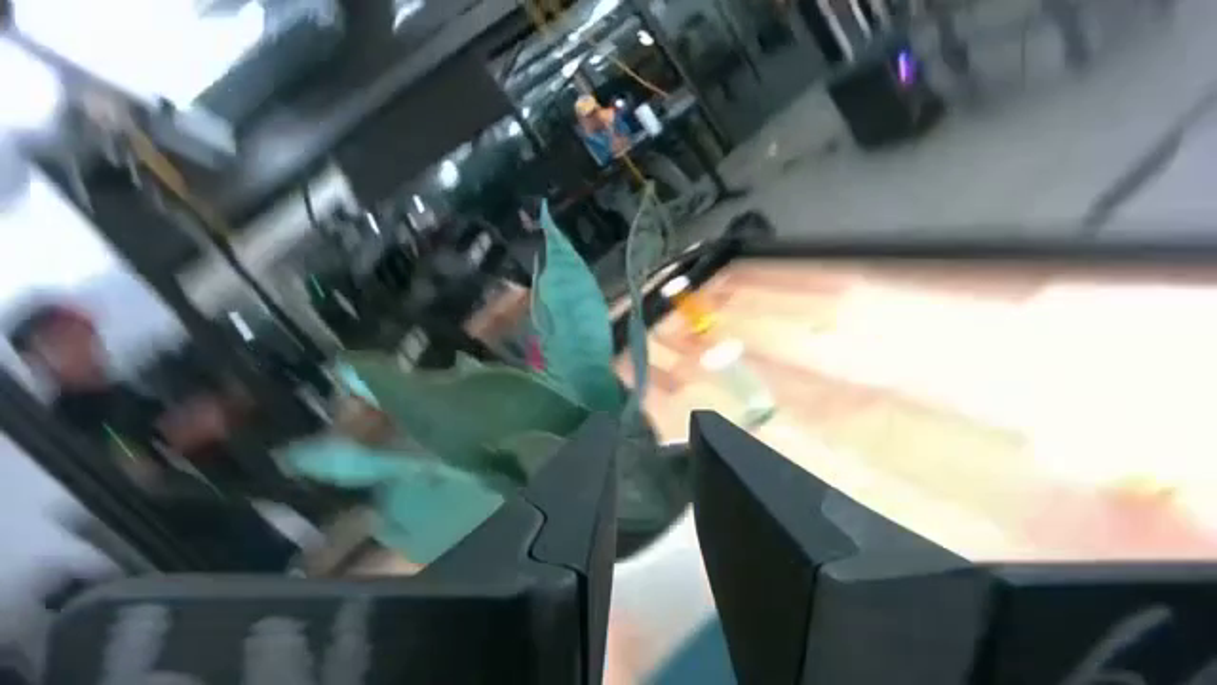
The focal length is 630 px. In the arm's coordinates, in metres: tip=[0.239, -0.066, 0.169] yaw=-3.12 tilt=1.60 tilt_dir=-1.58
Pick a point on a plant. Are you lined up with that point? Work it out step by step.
Plant: at (487, 417)
Spot straight below the gripper: below the picture
Offset right in the picture ≈ -0.077 m
Offset up in the picture ≈ 0.124 m
Picture right, in the arm's axes = (cos(yaw), sin(yaw)) = (cos(-3.12), sin(-3.12)) = (-1.000, -0.022)
Picture up, in the arm's axes = (-sin(yaw), cos(yaw)) = (0.022, -1.000)
Move = offset right × picture right + offset up × picture up = -0.077 × (-1.000, -0.022) + 0.124 × (0.022, -1.000) = (0.080, -0.122) m
Target = tip + move = (0.239, -0.066) + (0.080, -0.122) = (0.319, -0.188) m
Distance to move = √(0.080² + (-0.122)²) = 0.146 m
Lined up (within 0.02 m)? 0.146 ≥ 0.02, so no
